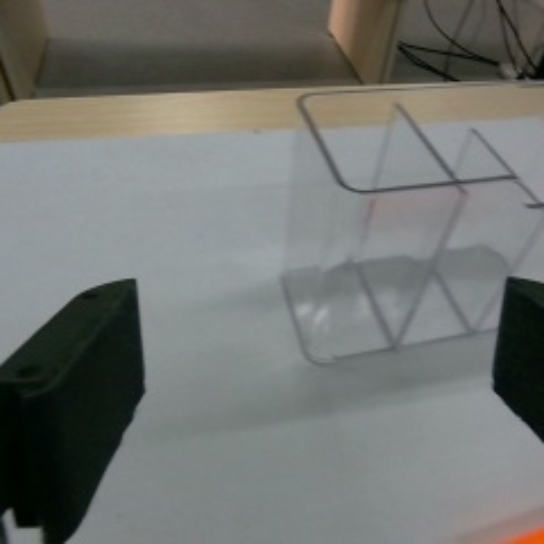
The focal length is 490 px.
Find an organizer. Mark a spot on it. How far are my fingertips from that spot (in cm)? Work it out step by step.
Where the fingertips would meet: at (322, 304), depth ≈ 11.4 cm
Organizer: at (463, 191), depth ≈ 16.9 cm
Forward = object depth - fingertip depth = 16.9 - 11.4 = 5.5 cm
Right of the fingertips ≈ 5.3 cm
Down from the fingertips ≈ -3.5 cm
Straight-line distance = √(forward² + right² + down²) = √(5.5² + 5.3² + (-3.5)²) = 8.4 cm
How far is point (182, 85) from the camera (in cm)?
177.3
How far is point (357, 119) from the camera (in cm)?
21.2
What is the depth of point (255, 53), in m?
1.984
